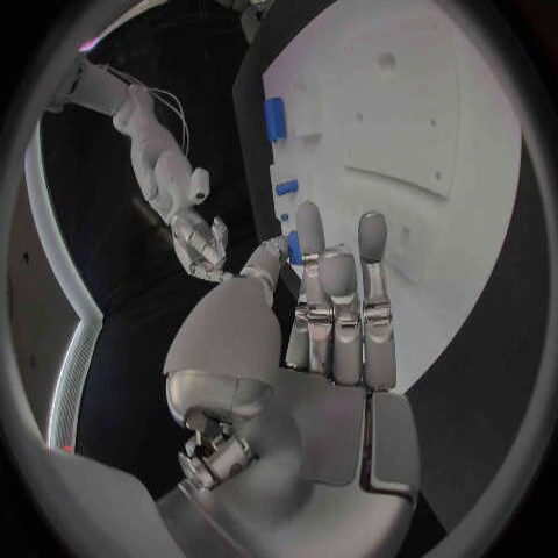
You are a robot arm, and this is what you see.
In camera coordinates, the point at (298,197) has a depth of 25 centimeters.
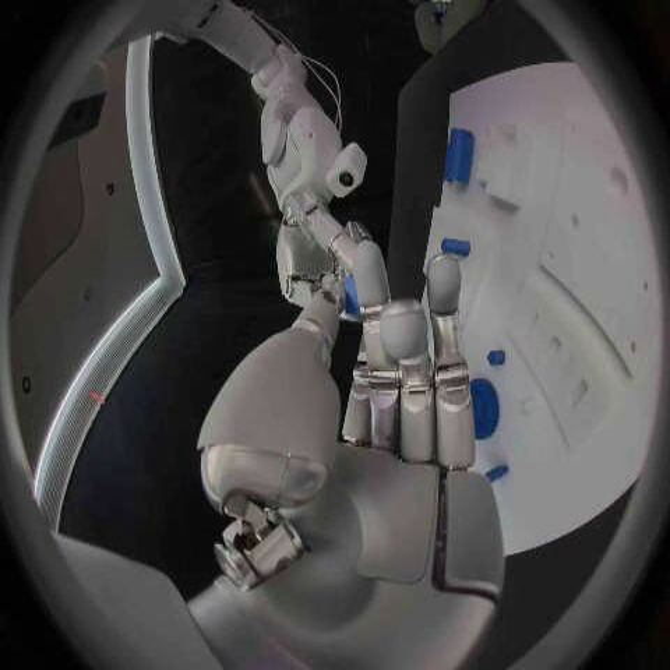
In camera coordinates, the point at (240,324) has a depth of 113 centimeters.
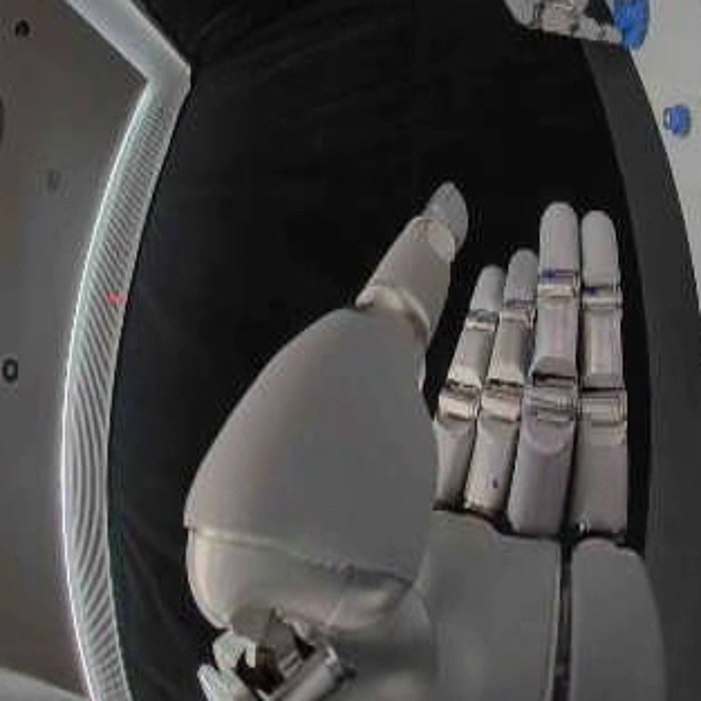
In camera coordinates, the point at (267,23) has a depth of 125 centimeters.
